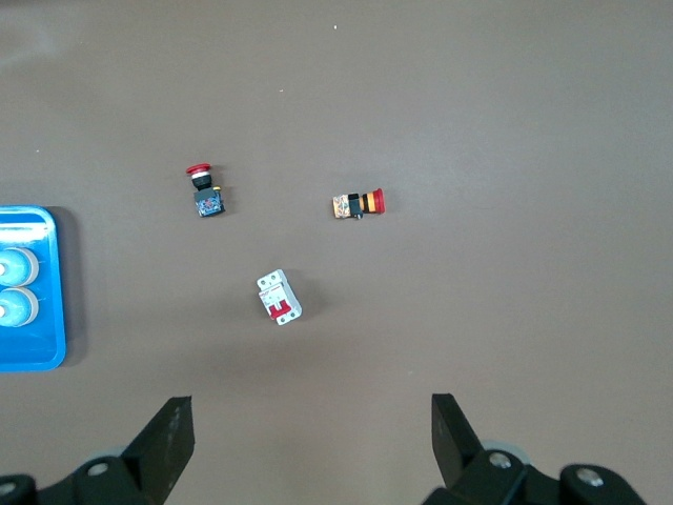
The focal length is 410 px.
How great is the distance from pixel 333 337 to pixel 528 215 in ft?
1.196

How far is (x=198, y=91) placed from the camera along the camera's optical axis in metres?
0.637

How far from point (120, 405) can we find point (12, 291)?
0.817 feet

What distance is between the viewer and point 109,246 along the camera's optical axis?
65.8cm

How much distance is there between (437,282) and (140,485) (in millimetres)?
579

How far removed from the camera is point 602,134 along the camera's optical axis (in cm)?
62.6

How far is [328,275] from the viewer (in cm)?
65.4

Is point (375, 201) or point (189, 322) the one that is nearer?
point (375, 201)

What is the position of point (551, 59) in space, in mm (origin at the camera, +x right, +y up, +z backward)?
(328, 300, -620)

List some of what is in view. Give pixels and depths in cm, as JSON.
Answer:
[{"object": "bells", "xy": [14, 285], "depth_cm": 64.3}, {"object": "white circuit breaker", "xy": [279, 299], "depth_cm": 59.2}, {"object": "red-capped push button", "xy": [206, 190], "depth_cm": 61.9}, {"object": "tray", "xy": [42, 354], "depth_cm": 66.1}]

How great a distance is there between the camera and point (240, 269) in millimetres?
656

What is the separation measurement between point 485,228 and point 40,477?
2.794 ft

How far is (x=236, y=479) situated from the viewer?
68.1 centimetres

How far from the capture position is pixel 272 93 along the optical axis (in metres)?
0.635

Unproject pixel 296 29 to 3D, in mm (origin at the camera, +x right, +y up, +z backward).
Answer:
(-66, 348, -627)

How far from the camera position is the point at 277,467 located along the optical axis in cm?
67.8

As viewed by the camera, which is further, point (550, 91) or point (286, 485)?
point (286, 485)
